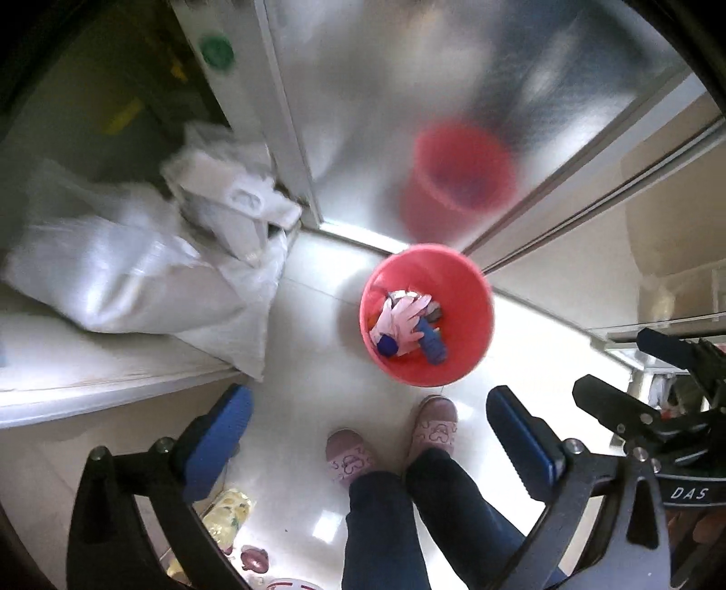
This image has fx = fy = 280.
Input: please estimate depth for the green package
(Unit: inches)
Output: Not in this picture
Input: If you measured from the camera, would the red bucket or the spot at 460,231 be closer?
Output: The spot at 460,231
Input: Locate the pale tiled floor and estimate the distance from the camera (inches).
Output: 308,345, 23.5 in
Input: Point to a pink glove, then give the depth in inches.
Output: 401,315, 21.8 in
